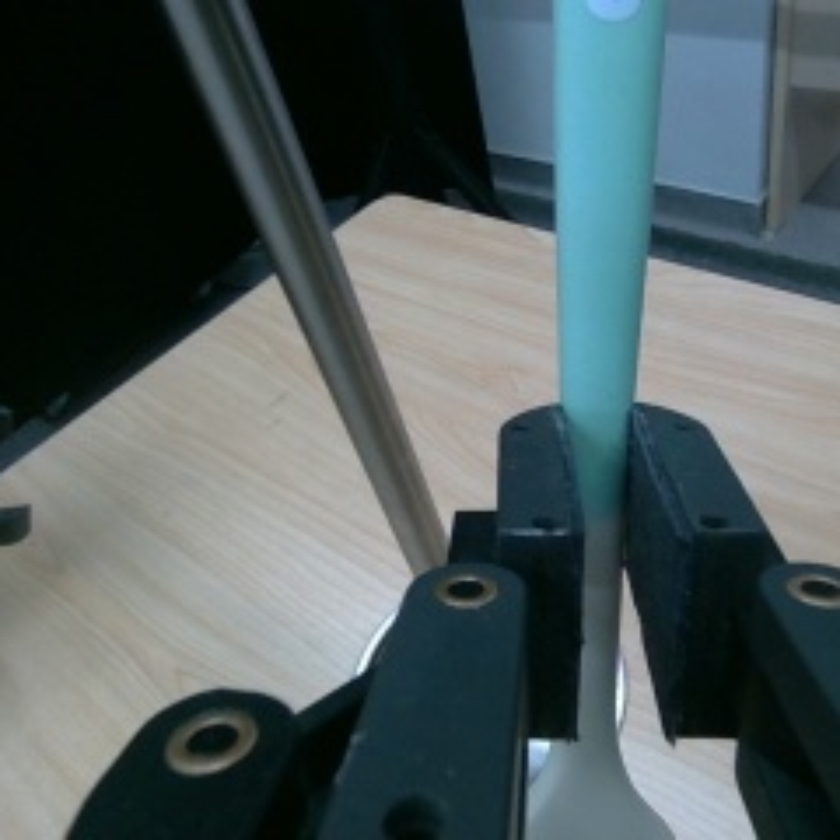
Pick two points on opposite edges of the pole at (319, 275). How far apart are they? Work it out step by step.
Physical size ≈ 1.7 cm
Opposite edges: (284, 290), (342, 266)
Size in pixels = √((342 - 284)² + (290 - 266)²) = 63 px
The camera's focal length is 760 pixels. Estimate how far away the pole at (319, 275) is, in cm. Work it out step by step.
Depth = focal length × physical size / size in pixels = 760 × 1.7 / 63 = 20.5 cm
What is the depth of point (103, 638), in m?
0.461
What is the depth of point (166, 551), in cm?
50.5
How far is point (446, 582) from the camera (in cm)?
7.0
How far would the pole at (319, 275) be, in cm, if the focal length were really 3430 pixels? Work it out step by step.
Depth = focal length × physical size / size in pixels = 3430 × 1.7 / 63 = 92.6 cm
